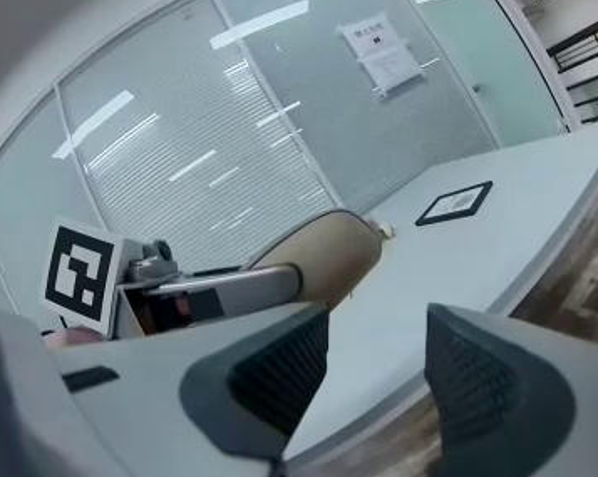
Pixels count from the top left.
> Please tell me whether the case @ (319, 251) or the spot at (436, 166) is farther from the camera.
the spot at (436, 166)
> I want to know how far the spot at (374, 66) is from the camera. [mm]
approx. 1134 mm
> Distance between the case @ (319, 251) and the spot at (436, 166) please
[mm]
approx. 1239 mm
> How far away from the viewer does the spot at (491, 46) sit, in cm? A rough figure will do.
approx. 112 cm
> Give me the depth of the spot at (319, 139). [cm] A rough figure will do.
approx. 121 cm
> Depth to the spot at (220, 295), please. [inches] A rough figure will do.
approx. 7 in
